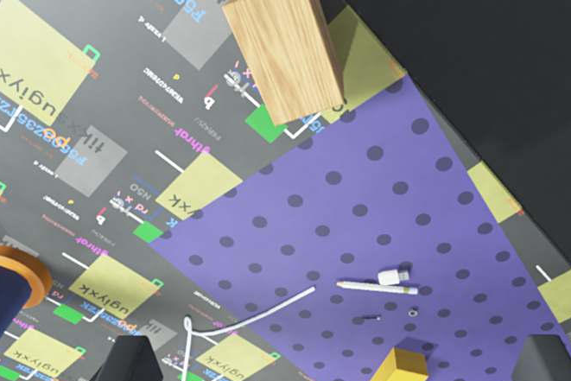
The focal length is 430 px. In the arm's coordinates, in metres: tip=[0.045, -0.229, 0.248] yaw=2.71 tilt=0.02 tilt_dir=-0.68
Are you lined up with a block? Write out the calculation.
Block: at (288, 55)
Spot straight below the gripper: (334, 42)
Gap right in the picture: about -0.033 m
Gap up in the picture: about 0.009 m, ignoring height (the point only appears below the landing spot because of the viewpoint)
Picture right, in the arm's axes = (cos(yaw), sin(yaw)) = (cos(2.71), sin(2.71)) = (-0.908, 0.418)
Picture up, in the arm's axes = (-sin(yaw), cos(yaw)) = (-0.418, -0.908)
Move = gap right * picture right + gap up * picture up = -0.033 * (-0.908, 0.418) + 0.009 * (-0.418, -0.908) = (0.026, -0.022) m
Goal = tip + move = (0.045, -0.229) + (0.026, -0.022) = (0.071, -0.251) m
Distance to move = sqrt(0.026^2 + (-0.022)^2) = 0.034 m
Lined up (within 0.02 m)? 0.034 >= 0.02, so no
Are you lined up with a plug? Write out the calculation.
Plug: at (392, 276)
Spot straight below the gripper: (334, 42)
Gap right in the picture: about 0.072 m
Gap up in the picture: about -0.265 m
Picture right, in the arm's axes = (cos(yaw), sin(yaw)) = (cos(2.71), sin(2.71)) = (-0.908, 0.418)
Picture up, in the arm's axes = (-sin(yaw), cos(yaw)) = (-0.418, -0.908)
Move = gap right * picture right + gap up * picture up = 0.072 * (-0.908, 0.418) + (-0.265) * (-0.418, -0.908) = (0.045, 0.271) m
Goal = tip + move = (0.045, -0.229) + (0.045, 0.271) = (0.090, 0.042) m
Distance to move = sqrt(0.045^2 + 0.271^2) = 0.275 m
Lined up (within 0.02 m)? 0.275 >= 0.02, so no
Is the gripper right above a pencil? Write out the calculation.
Pencil: at (377, 287)
Spot straight below the gripper: (334, 42)
Gap right in the picture: about 0.056 m
Gap up in the picture: about -0.286 m
Picture right, in the arm's axes = (cos(yaw), sin(yaw)) = (cos(2.71), sin(2.71)) = (-0.908, 0.418)
Picture up, in the arm's axes = (-sin(yaw), cos(yaw)) = (-0.418, -0.908)
Move = gap right * picture right + gap up * picture up = 0.056 * (-0.908, 0.418) + (-0.286) * (-0.418, -0.908) = (0.069, 0.283) m
Goal = tip + move = (0.045, -0.229) + (0.069, 0.283) = (0.114, 0.054) m
Distance to move = sqrt(0.069^2 + 0.283^2) = 0.291 m
Lined up (within 0.02 m)? 0.291 >= 0.02, so no
